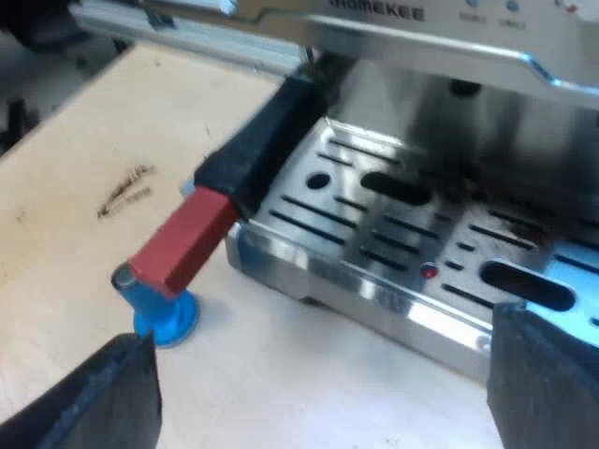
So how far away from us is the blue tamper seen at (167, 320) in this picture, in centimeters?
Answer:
42.1cm
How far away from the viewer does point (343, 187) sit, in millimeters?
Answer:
433mm
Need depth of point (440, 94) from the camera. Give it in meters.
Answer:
0.369m
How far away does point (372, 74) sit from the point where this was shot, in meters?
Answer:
0.390m
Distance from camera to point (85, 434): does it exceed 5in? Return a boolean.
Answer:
False
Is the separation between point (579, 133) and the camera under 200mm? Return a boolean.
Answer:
False
